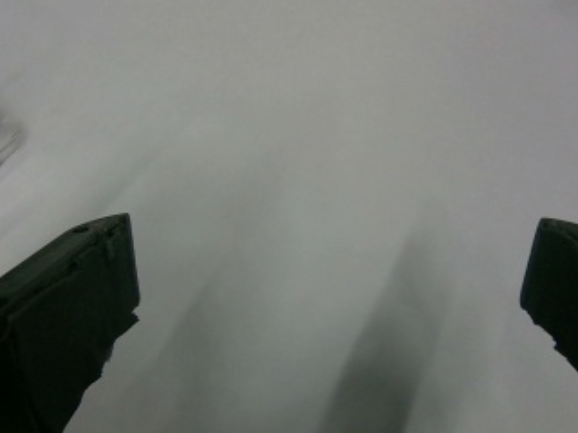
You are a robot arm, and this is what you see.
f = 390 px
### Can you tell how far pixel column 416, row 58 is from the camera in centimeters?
18.6

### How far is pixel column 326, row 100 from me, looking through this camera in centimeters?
16.6

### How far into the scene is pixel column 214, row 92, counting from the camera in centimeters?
15.9

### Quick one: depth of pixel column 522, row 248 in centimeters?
14.5

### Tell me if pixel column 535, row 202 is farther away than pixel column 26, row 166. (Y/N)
Y.

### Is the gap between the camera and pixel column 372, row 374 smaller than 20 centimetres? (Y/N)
Y.

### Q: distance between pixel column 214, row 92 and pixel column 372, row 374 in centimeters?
12.0

